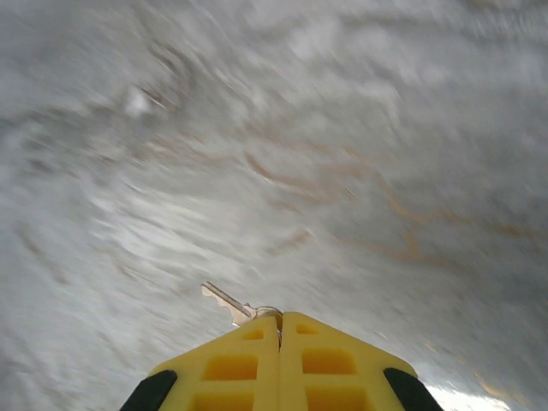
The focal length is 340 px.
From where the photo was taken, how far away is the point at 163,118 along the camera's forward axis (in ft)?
0.67

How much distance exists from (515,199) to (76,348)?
30.2 cm

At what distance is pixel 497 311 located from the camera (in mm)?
104

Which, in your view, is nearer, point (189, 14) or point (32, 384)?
point (189, 14)

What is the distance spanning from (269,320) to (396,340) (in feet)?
0.20

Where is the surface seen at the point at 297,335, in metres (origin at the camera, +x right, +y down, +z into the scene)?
(0.005, 0.031, 0.079)

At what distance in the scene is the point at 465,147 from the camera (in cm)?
11.1

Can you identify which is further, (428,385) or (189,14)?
(189,14)

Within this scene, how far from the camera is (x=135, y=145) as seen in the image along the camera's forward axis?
221mm

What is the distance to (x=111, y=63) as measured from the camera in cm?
24.0

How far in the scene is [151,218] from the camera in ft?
0.69

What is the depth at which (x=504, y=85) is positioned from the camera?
0.343 feet

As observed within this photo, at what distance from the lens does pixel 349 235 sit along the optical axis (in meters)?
0.13

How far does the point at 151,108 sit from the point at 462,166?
181 mm

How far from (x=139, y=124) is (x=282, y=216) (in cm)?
12.8

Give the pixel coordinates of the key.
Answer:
(224, 298)

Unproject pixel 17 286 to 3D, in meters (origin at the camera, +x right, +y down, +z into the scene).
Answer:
(-0.259, 0.082, 0.332)

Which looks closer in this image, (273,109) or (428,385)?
(428,385)
